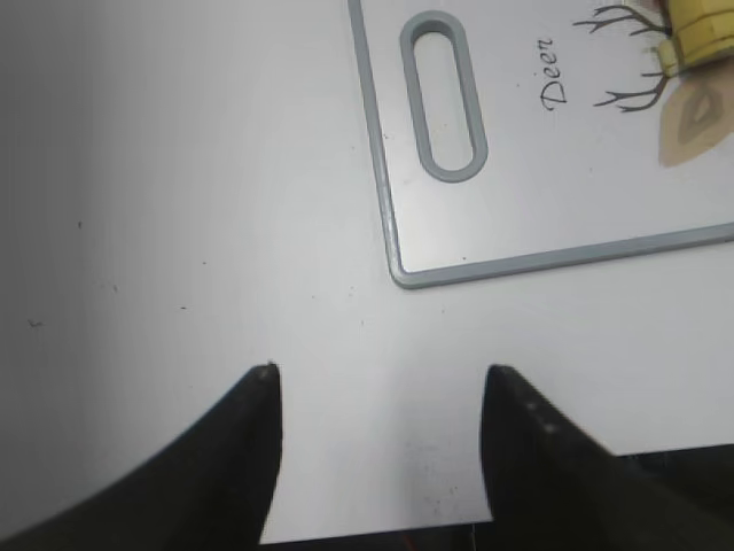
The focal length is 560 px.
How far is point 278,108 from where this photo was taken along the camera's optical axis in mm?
345

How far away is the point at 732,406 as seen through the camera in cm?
28.7

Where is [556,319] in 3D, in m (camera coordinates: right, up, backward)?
(0.101, -0.034, -0.304)

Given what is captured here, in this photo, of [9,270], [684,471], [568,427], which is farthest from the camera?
[9,270]

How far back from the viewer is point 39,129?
357mm

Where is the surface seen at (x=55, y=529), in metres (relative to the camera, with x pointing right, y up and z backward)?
(-0.035, -0.031, -0.064)

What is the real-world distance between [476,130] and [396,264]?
0.09 m

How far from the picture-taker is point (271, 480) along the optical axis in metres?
0.11

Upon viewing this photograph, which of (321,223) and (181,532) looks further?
(321,223)

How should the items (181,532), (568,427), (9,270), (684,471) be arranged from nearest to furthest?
(181,532) < (568,427) < (684,471) < (9,270)

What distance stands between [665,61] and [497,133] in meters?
0.10

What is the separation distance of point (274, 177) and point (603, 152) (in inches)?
7.41

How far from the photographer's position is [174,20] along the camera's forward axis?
1.198ft

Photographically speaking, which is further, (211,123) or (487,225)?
(211,123)

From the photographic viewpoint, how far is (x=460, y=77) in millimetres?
334

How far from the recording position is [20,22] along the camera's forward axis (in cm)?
37.6

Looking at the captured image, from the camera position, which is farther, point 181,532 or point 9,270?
point 9,270

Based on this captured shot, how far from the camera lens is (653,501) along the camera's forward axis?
0.07 m

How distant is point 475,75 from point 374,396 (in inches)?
7.62

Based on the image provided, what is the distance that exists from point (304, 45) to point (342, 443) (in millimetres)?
238

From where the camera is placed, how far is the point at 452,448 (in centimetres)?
29.4

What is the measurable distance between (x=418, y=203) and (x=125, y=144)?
0.604 ft

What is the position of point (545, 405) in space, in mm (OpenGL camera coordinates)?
(31, -26, -98)
